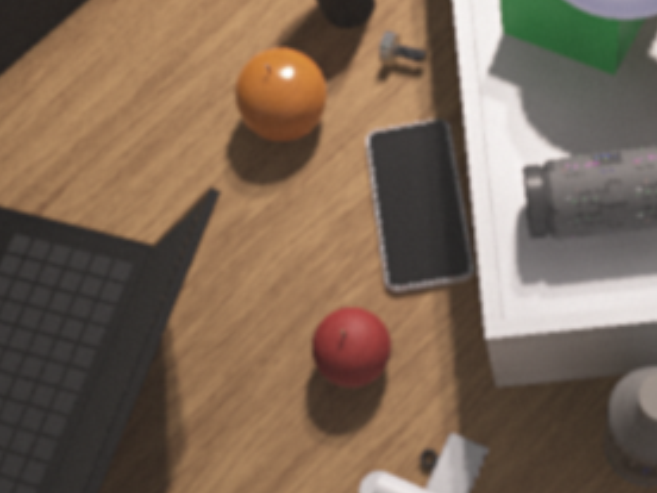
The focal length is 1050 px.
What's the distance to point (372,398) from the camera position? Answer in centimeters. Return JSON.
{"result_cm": 80.4}
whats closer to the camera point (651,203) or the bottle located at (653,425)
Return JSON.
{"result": "bottle located at (653,425)"}
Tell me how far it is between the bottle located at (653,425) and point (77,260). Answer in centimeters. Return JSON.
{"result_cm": 49.0}
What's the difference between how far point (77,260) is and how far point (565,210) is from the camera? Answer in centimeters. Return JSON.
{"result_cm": 11.9}
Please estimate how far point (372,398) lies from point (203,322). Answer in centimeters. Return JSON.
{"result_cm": 15.5}
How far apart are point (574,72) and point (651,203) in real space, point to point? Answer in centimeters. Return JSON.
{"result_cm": 16.7}
